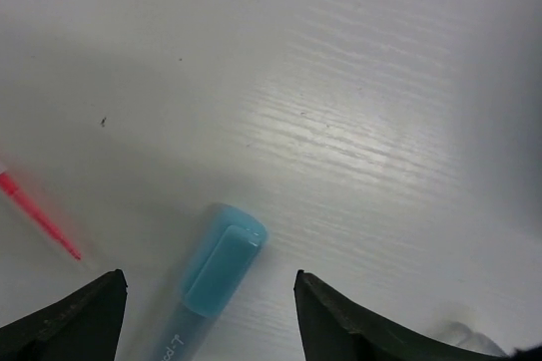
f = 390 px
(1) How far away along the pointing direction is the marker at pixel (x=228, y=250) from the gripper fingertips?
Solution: 1.9 centimetres.
